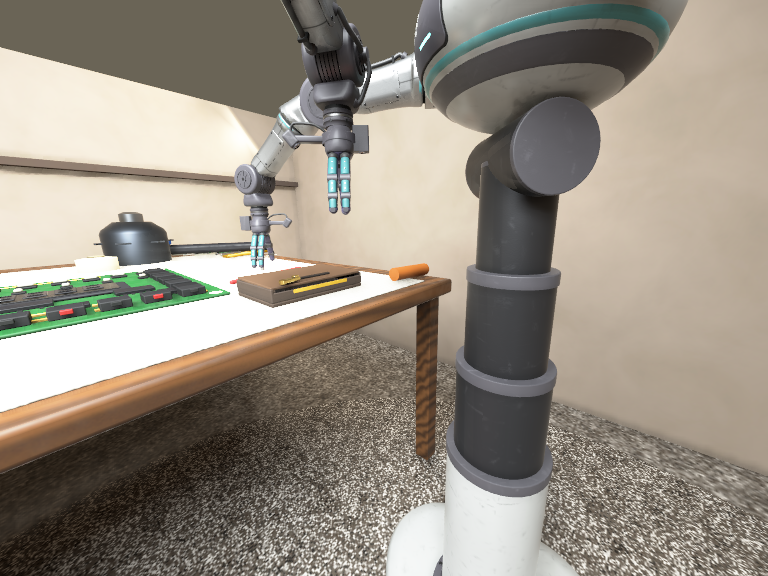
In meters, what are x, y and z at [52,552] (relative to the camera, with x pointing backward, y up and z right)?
(-0.855, -0.790, -0.991)

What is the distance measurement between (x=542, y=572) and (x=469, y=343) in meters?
0.554

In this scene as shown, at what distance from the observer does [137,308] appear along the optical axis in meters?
0.682

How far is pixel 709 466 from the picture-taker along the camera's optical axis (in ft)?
3.603

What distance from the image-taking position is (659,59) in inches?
40.72

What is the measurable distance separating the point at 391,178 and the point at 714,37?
4.689 ft

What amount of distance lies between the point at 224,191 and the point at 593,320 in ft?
8.358

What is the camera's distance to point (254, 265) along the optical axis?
60.6 centimetres

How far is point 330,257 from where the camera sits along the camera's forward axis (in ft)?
8.254

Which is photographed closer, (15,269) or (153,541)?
(153,541)

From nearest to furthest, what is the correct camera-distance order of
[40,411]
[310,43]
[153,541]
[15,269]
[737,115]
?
1. [310,43]
2. [40,411]
3. [153,541]
4. [737,115]
5. [15,269]

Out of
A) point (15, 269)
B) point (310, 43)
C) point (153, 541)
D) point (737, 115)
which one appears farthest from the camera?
point (15, 269)

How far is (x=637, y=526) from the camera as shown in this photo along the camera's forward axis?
2.929 feet

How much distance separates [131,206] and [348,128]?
2182 mm

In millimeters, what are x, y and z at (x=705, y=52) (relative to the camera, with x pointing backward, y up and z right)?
(-964, 793, 1082)

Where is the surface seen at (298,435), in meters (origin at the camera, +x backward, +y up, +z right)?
(-1.300, -0.670, -0.388)

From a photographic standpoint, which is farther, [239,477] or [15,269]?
[15,269]

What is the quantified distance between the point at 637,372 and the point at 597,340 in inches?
7.41

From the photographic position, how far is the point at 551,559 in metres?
0.590

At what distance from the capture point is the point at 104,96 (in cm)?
167.9

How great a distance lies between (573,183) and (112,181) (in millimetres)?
2426

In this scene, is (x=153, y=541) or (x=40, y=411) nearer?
(x=40, y=411)

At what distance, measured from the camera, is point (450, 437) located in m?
0.461
